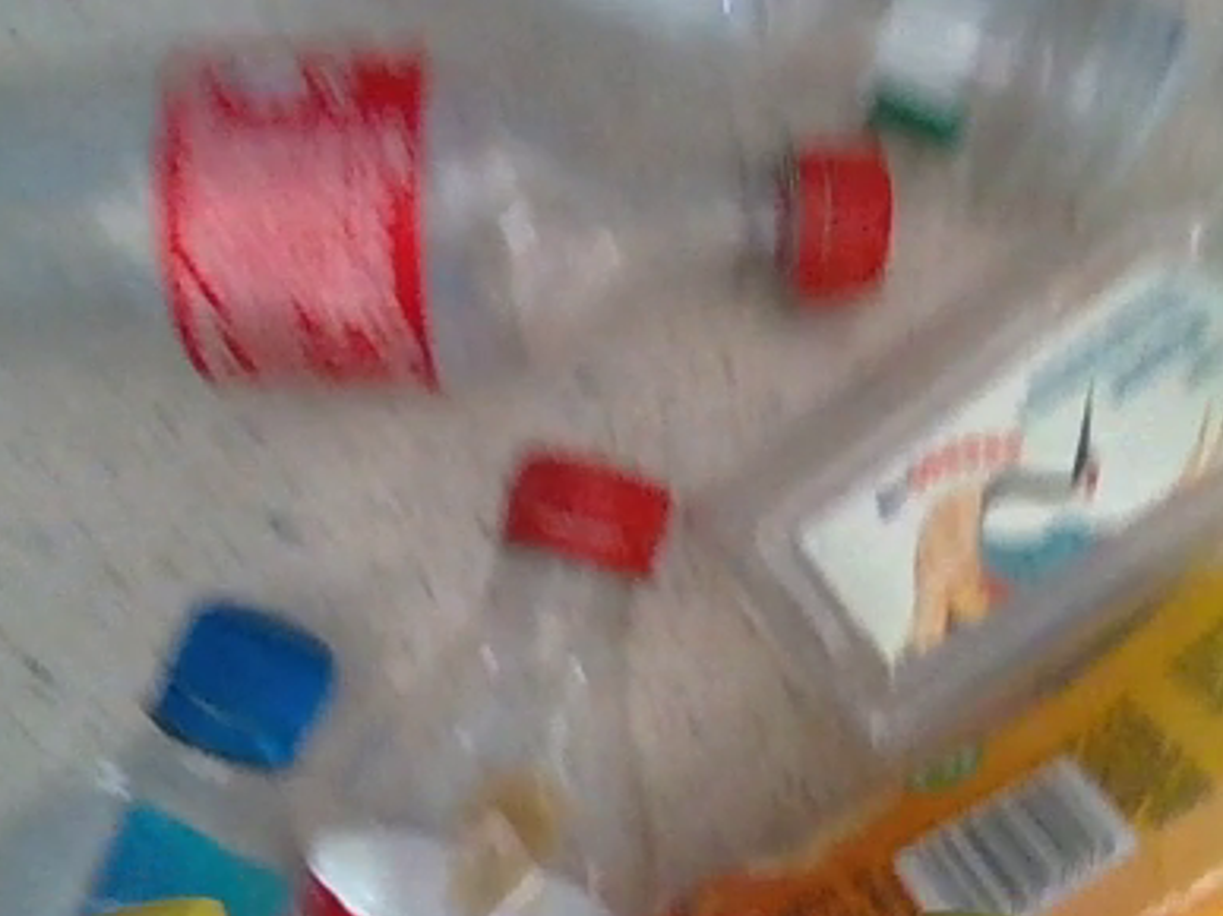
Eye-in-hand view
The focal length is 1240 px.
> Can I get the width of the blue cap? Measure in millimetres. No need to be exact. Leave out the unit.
29
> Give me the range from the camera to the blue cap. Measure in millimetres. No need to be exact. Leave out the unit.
225
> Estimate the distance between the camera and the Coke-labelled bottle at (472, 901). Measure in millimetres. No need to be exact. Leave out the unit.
218
